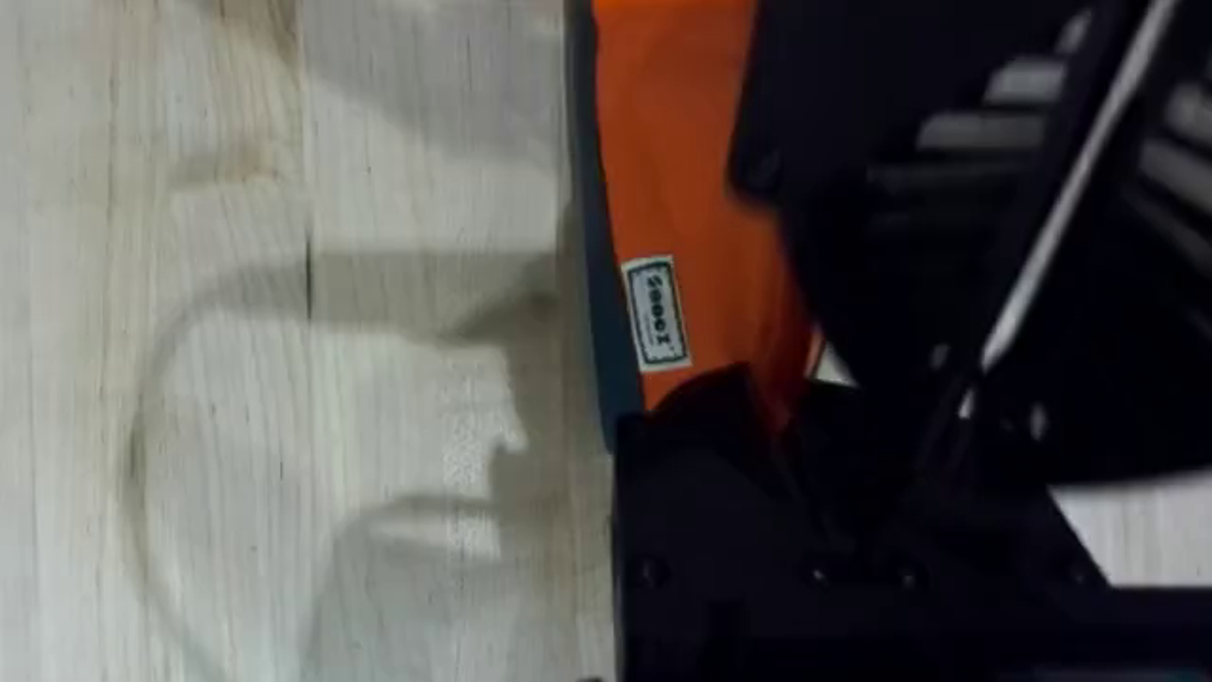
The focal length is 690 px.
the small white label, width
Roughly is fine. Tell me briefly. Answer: 15 millimeters or so.
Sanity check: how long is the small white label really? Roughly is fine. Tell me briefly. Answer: It's about 34 millimeters long.
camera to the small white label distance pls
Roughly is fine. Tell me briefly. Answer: Roughly 206 millimeters from the viewpoint.
